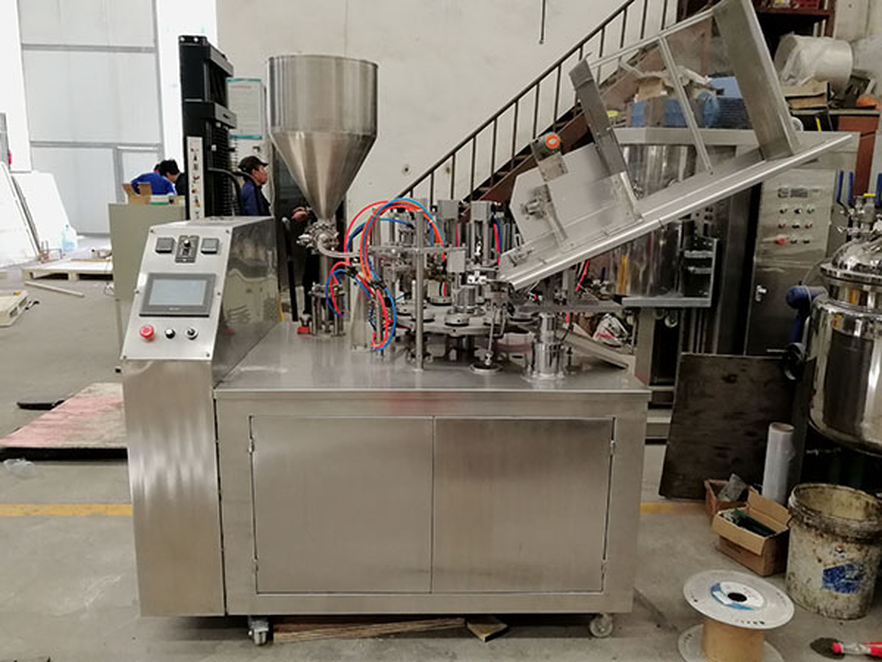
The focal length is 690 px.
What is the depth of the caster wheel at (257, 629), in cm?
217.7
